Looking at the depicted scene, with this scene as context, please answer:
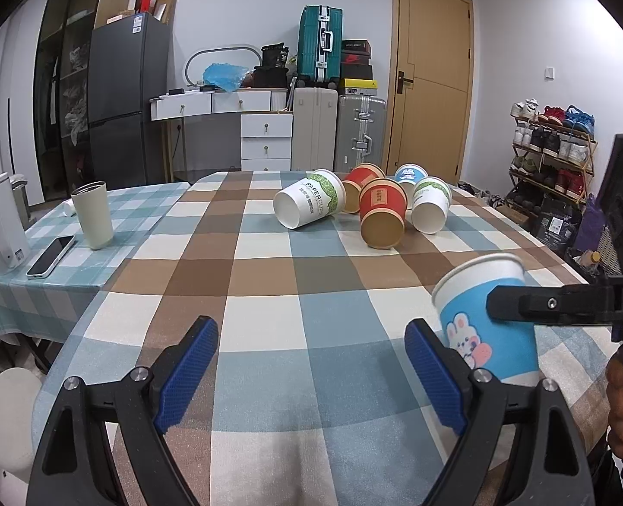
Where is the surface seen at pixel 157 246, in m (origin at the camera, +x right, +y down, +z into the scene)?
(-0.196, -0.008, 0.298)

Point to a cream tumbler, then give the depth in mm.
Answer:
(92,216), 395 mm

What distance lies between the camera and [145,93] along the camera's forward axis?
1342 millimetres

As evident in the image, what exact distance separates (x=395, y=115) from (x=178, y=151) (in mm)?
1949

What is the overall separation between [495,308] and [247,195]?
0.44 metres

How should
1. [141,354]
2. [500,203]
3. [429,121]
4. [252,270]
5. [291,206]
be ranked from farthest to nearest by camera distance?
1. [429,121]
2. [500,203]
3. [291,206]
4. [252,270]
5. [141,354]

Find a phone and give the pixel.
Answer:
(51,255)

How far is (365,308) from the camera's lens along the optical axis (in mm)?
229

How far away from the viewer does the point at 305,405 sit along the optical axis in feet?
0.48

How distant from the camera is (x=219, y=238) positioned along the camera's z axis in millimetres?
325

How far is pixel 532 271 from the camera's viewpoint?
0.950 feet

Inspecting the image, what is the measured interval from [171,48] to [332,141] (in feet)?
5.42

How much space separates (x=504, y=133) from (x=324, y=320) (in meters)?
2.62

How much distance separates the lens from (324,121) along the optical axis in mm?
1631

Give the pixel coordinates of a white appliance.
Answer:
(1,231)

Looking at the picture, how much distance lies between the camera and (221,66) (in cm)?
141.1

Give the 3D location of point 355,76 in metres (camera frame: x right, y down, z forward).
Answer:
(0.321, -1.276, 1.598)

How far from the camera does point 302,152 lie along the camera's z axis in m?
1.73

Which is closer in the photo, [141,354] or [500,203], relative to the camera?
[141,354]
